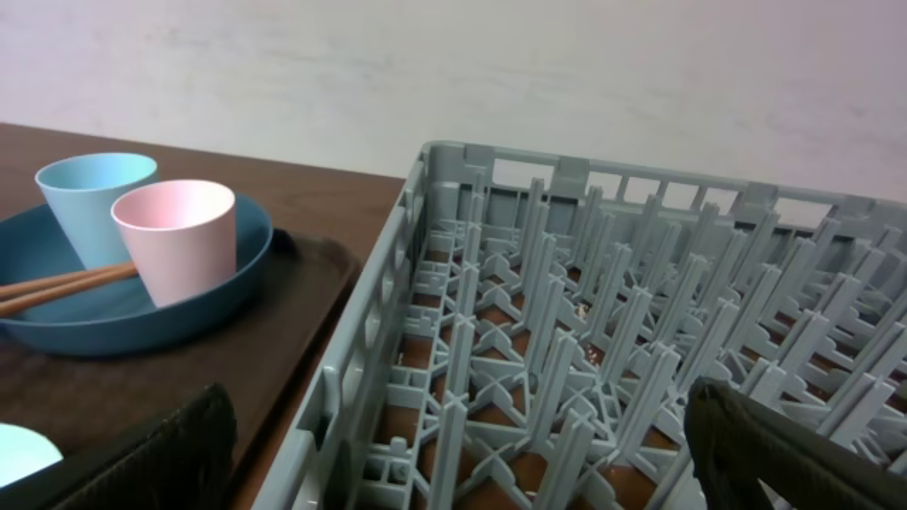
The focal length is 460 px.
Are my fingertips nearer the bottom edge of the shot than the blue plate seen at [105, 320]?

Yes

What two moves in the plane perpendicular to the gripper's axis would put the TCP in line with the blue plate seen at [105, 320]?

Left 0.202 metres, down 0.076 metres

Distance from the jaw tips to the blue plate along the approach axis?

~0.153 metres

